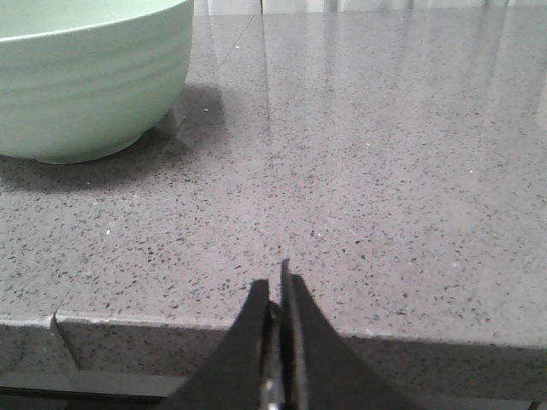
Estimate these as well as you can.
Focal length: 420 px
is the bowl at (x=85, y=76) more right than the gripper fingers
[A] Yes [B] No
Answer: [B]
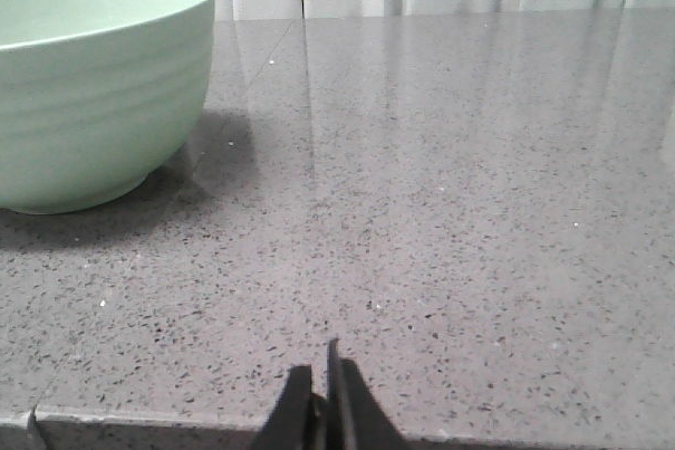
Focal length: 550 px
is the bowl at (x=74, y=112) more right than the gripper fingers
[A] Yes [B] No
Answer: [B]
